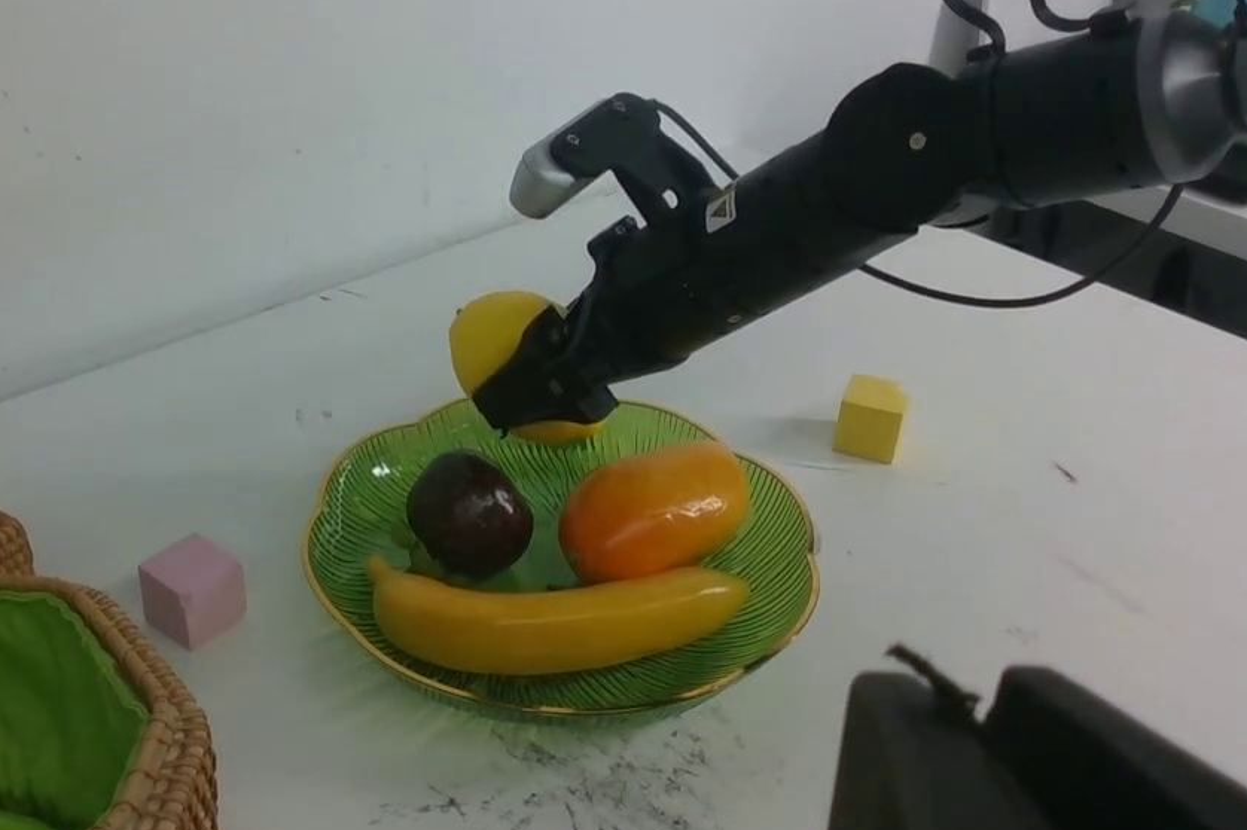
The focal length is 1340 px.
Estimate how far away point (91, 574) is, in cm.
68.3
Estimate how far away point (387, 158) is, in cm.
94.1
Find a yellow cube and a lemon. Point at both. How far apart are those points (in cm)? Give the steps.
Yellow cube: at (874, 408), depth: about 77.1 cm
Lemon: at (490, 323), depth: about 66.9 cm
Gap across the image: about 22.7 cm
Depth gap = 77.1 - 66.9 = 10.2 cm
Distance = sqrt(gap across the image^2 + depth gap^2) = sqrt(22.7^2 + 10.2^2) = 24.9 cm
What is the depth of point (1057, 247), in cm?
126.4
